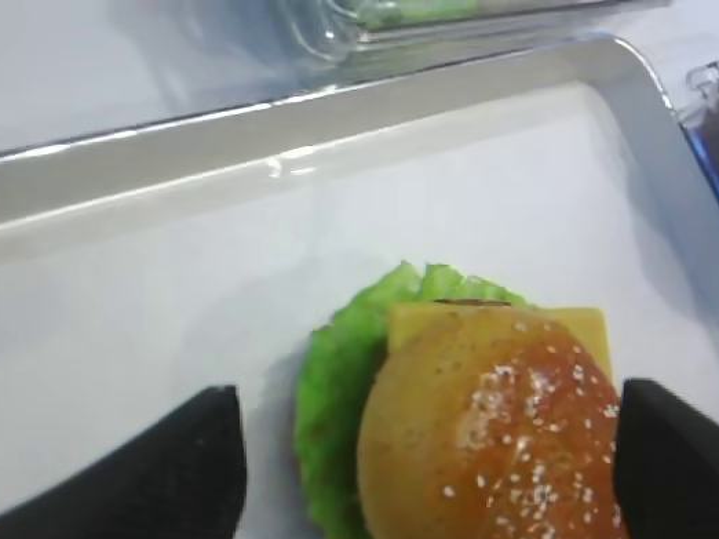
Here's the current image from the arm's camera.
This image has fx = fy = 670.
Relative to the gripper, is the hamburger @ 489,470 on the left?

no

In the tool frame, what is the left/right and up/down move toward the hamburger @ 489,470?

right: 0.015 m, down: 0.029 m

